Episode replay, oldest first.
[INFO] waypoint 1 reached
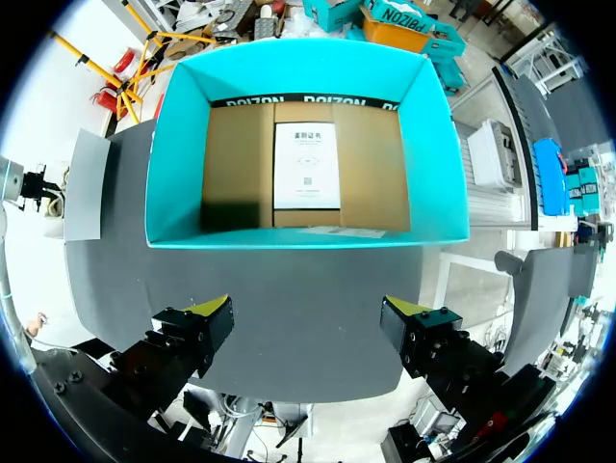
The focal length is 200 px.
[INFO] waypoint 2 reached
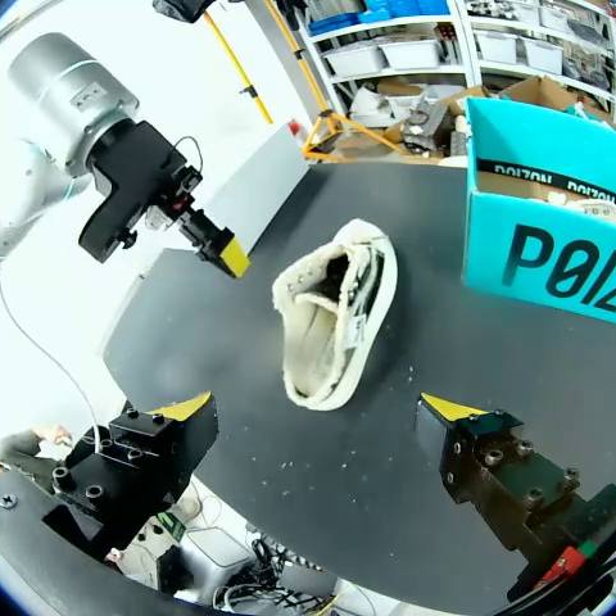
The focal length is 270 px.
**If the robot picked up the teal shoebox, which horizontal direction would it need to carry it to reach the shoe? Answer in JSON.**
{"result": "left"}

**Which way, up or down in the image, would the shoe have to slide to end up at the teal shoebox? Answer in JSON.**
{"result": "up"}

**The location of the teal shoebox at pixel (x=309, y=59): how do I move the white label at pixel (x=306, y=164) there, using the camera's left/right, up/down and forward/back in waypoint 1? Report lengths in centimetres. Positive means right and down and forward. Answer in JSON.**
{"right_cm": 0.5, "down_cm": -14.6, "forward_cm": -11.4}

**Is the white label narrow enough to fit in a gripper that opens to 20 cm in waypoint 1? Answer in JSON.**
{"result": true}

